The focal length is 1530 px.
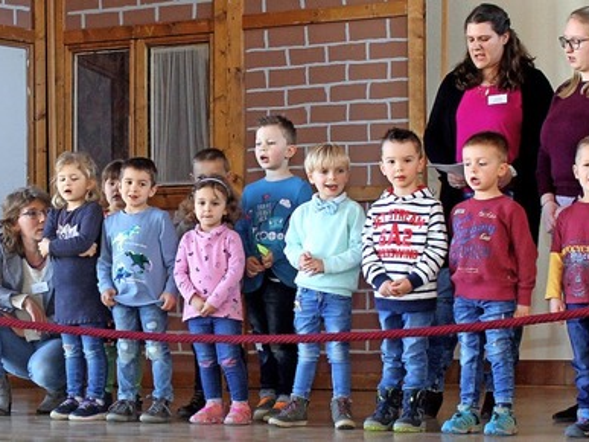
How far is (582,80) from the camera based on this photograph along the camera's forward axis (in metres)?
5.69

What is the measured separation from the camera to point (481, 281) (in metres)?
5.25

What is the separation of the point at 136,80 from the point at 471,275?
3779 mm

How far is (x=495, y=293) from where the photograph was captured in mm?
5232

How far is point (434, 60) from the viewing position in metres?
8.42

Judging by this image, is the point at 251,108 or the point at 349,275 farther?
the point at 251,108

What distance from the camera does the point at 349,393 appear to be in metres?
5.71

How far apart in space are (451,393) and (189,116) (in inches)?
86.5

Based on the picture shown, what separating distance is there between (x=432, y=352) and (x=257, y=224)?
923mm

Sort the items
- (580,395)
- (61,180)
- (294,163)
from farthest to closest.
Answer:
(294,163) > (61,180) > (580,395)

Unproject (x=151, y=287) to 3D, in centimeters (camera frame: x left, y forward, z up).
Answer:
(56, 601, -26)

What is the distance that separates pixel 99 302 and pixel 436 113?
1.54m

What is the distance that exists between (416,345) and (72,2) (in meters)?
4.11

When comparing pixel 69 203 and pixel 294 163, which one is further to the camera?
pixel 294 163

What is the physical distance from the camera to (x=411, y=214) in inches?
214

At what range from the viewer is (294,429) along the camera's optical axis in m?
5.58

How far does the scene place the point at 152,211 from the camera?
6.14m

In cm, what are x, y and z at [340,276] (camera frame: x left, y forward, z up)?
(-17, 566, -20)

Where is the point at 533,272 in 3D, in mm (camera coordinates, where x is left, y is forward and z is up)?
(-808, 5231, -173)

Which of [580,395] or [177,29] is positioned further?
[177,29]

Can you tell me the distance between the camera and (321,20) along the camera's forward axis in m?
8.17

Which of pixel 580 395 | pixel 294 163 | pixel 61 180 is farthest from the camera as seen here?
pixel 294 163

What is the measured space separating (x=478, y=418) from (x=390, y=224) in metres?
0.74
